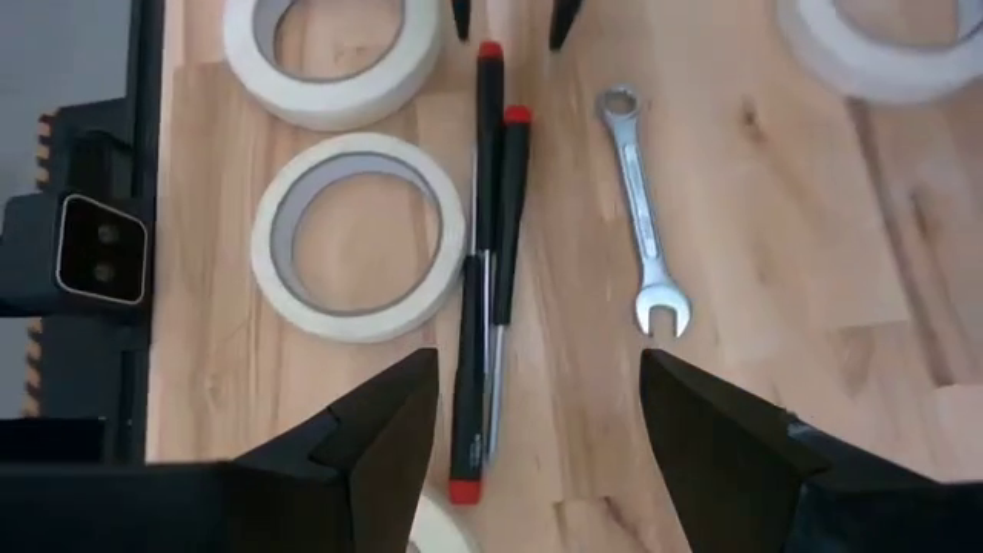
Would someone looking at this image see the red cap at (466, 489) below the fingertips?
yes
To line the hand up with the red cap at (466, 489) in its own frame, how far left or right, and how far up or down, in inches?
0.9 inches to the left, 3.9 inches down
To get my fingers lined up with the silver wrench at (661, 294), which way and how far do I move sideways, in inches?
2.7 inches to the right
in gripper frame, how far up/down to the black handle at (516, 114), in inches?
1.8 inches up
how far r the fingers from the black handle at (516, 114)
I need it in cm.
16.7 centimeters
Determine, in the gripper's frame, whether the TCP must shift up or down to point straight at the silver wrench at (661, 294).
down
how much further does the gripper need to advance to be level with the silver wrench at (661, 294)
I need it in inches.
4.7 inches
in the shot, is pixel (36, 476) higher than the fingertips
no
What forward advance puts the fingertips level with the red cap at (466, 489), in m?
0.067 meters
